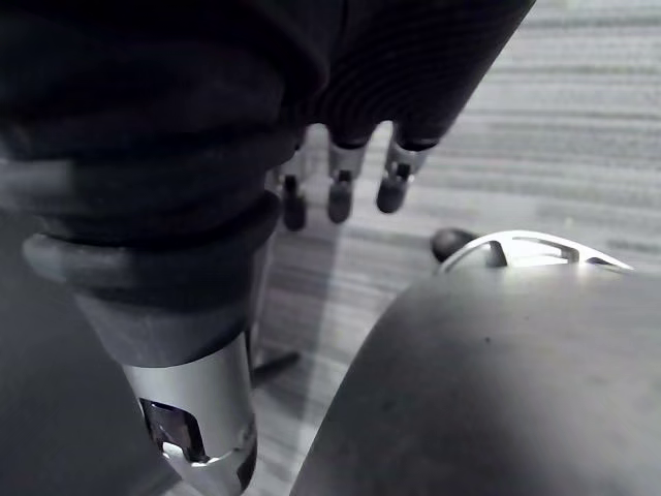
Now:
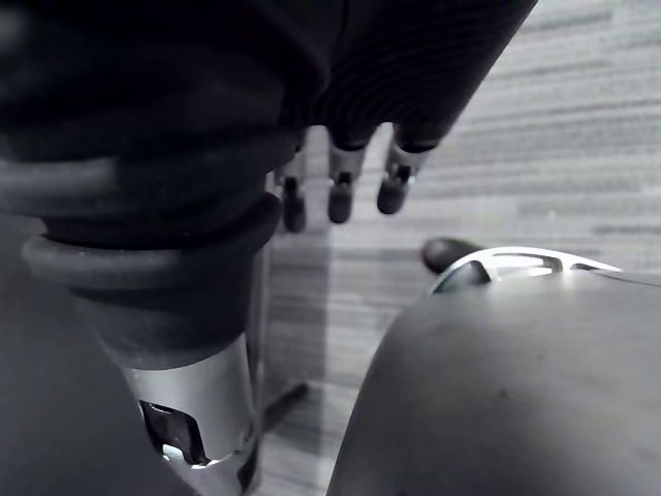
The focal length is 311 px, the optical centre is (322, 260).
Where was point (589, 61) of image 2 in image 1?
[635, 66]
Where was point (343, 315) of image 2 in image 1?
[344, 293]
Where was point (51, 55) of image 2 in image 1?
on the gripper
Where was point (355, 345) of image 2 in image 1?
[353, 323]
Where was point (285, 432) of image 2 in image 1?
[275, 393]
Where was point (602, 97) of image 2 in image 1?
[642, 106]
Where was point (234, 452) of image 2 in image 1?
on the gripper
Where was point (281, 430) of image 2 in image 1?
[271, 390]
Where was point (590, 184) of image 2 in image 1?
[613, 195]
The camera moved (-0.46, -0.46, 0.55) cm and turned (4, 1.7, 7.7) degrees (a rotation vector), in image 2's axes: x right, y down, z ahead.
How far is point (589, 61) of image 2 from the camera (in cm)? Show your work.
Match in image 1: (635, 66)
Lens distortion: too large to triangulate
Depth ~ 43.9 cm
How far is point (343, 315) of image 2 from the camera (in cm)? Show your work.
Match in image 1: (344, 293)
Lens distortion: small
Without the rotation = (344, 293) rotated by (-4, -1.7, -7.7) degrees = (341, 312)
Parallax in y = 312 - 315 = -3 px, too small to triangulate
Depth ~ 58.3 cm
